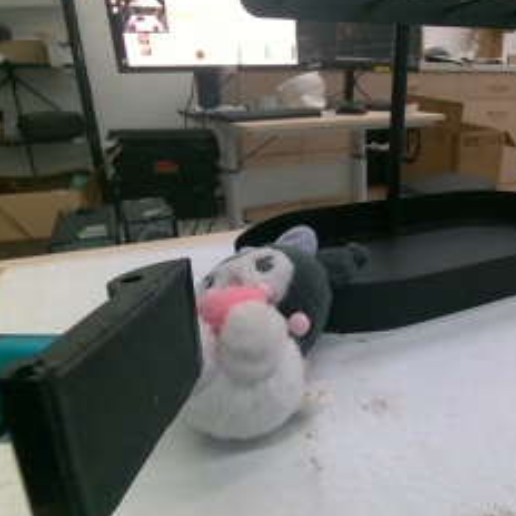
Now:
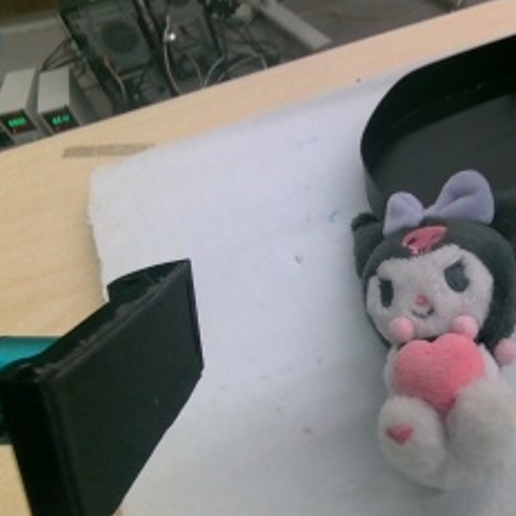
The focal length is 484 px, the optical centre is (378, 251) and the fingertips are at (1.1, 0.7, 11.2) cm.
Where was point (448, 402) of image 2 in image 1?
[222, 314]
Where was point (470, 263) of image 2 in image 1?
[277, 256]
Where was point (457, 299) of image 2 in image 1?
[260, 276]
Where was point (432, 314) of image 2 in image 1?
[239, 287]
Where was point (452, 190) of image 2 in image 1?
[287, 236]
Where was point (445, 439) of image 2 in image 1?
[216, 350]
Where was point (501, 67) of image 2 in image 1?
[372, 227]
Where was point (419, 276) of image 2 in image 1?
[235, 265]
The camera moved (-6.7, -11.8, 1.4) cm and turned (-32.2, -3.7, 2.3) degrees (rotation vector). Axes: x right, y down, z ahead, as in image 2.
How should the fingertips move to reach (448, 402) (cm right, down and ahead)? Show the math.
Same point in image 1: (222, 314)
Lens distortion: small
With the camera's turn undone = (222, 314) rotated by (32.2, 3.7, -2.3) degrees = (242, 36)
Shift in y = 36 − 402 = -366 px
Pixels from centre = 36 − 251 = -215 px
Depth = (focal length × move down − pixels from centre × move ahead) / shift = (484 × (-11.8) − (-215) × 1.4) / (-366) = (-5711.2 − (-301)) / (-366) = -5410.2 / (-366) = 14.8 cm
Right of the camera = (x − centre x) × depth / focal length = (448 − 378) × 14.8 / 484 = 2.1 cm
Down from the camera = (y − centre y) × depth / focal length = (402 − 251) × 14.8 / 484 = 4.6 cm
Offset = (right, down, depth) − fingertips = (2.1, 4.6, 14.8) − (1.1, 0.7, 11.2) = (1.0, 3.9, 3.6) cm
Between the fingers? no
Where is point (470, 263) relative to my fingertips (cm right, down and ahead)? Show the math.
Same point in image 1: (277, 256)
Lens distortion: small
With the camera's turn undone = (277, 256) rotated by (32.2, 3.7, -2.3) degrees = (290, -40)
Shift in y = -40 − 263 = -303 px
Pixels from centre = -40 − 251 = -291 px
Depth = (focal length × move down − pixels from centre × move ahead) / shift = (484 × (-11.8) − (-291) × 1.4) / (-303) = (-5711.2 − (-407.4)) / (-303) = -5303.8 / (-303) = 17.5 cm
Right of the camera = (x − centre x) × depth / focal length = (470 − 378) × 17.5 / 484 = 3.3 cm
Down from the camera = (y − centre y) × depth / focal length = (263 − 251) × 17.5 / 484 = 0.4 cm
Offset = (right, down, depth) − fingertips = (3.3, 0.4, 17.5) − (1.1, 0.7, 11.2) = (2.2, -0.3, 6.3) cm
Between the fingers? no
